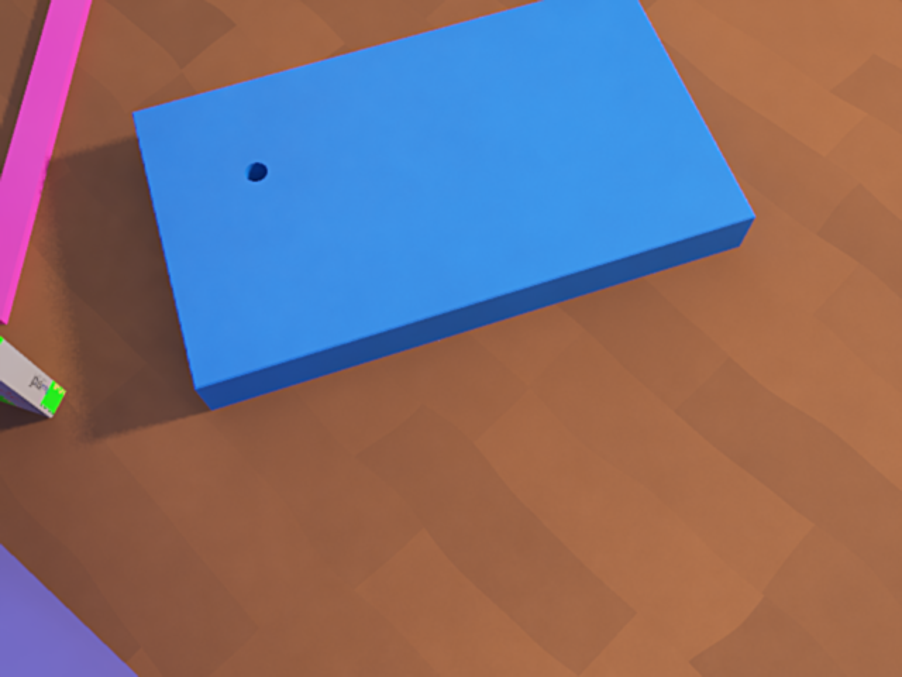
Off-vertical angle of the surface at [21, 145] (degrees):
90
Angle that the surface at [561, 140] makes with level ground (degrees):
0
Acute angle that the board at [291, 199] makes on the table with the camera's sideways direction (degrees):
18
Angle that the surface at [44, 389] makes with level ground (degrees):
90
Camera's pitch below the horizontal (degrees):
66
